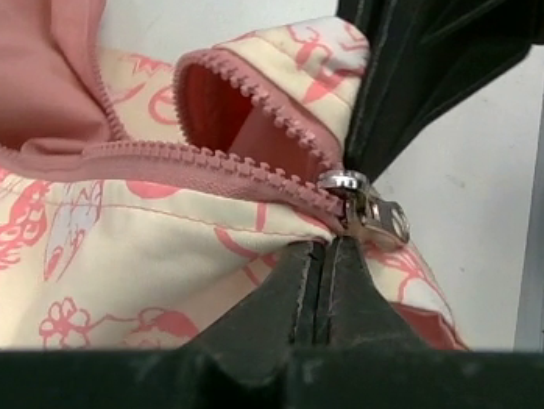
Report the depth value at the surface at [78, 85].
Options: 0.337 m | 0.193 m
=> 0.337 m
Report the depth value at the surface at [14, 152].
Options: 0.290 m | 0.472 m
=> 0.290 m
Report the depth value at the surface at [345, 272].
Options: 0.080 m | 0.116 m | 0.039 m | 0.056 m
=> 0.116 m
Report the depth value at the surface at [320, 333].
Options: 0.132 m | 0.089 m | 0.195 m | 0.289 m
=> 0.089 m
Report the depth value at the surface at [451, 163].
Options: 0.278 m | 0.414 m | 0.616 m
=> 0.414 m
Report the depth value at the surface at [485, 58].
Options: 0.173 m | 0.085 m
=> 0.173 m
